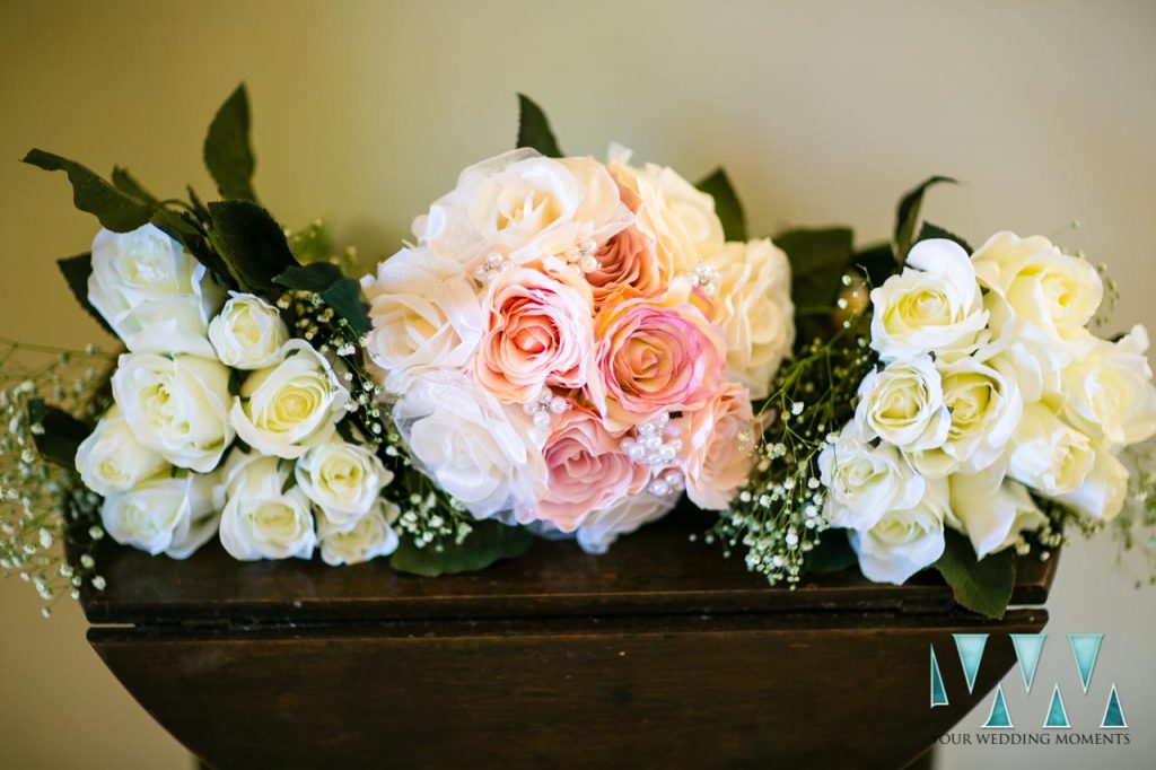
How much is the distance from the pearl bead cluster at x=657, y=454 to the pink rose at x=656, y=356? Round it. 5 cm.
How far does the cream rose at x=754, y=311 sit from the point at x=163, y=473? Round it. 31 cm.
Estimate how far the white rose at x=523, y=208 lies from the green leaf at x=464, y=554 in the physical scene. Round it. 18 cm.
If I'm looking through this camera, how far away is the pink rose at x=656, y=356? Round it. 50 cm.
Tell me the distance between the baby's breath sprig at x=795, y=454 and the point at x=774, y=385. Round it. 4 cm.
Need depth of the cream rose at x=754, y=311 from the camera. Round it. 56 cm.
